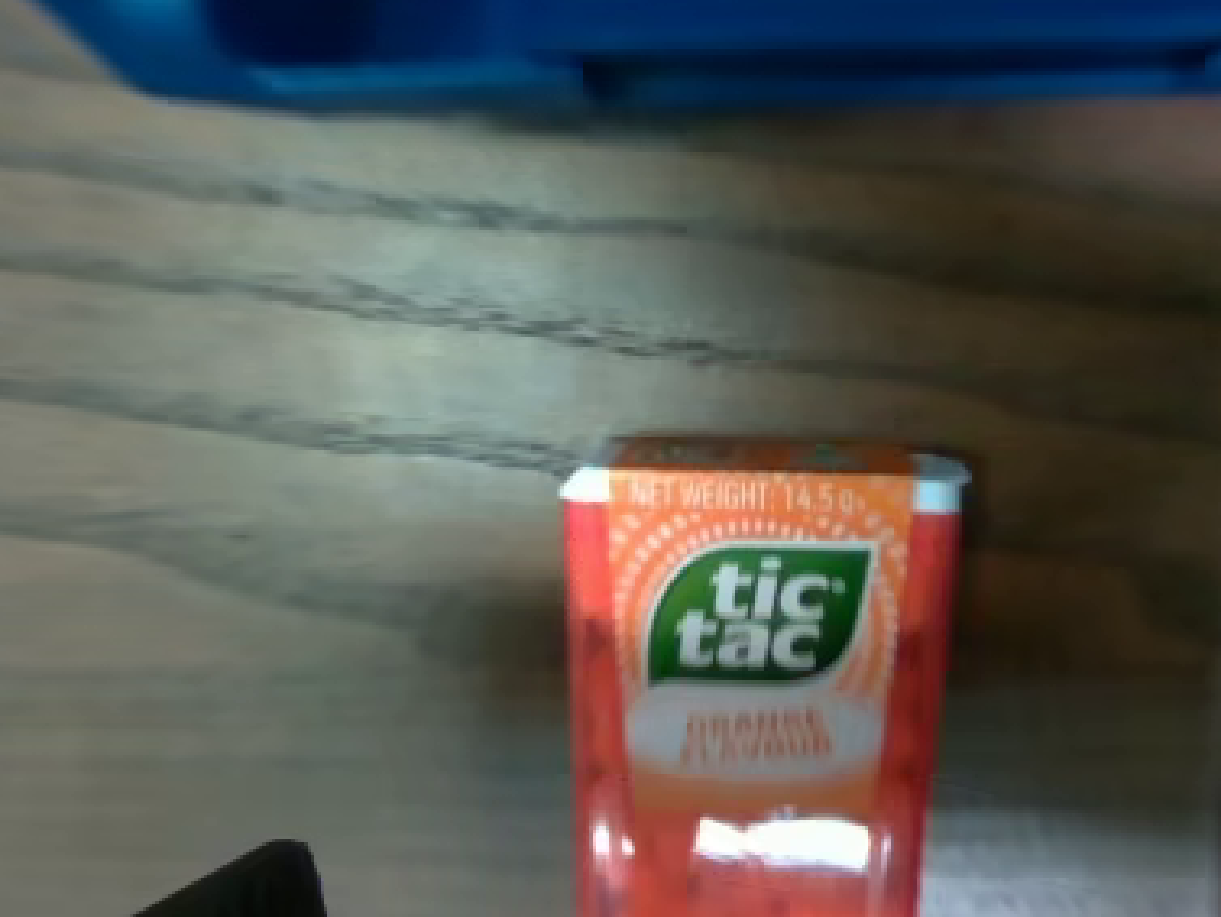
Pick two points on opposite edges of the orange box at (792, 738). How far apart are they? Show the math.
Real span: about 3.8 cm
Edges: (575, 733), (935, 742)
Span in pixels = sqrt((935 - 575)^2 + (742 - 733)^2) = 360 px
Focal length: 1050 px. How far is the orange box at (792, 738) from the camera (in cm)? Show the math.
Depth = focal length * real span / span in pixels = 1050 * 3.8 / 360 = 11.1 cm
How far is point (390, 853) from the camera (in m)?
0.130
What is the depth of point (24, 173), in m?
0.111
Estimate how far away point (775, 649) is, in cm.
10.8
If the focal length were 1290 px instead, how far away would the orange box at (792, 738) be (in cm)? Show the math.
Depth = focal length * real span / span in pixels = 1290 * 3.8 / 360 = 13.6 cm
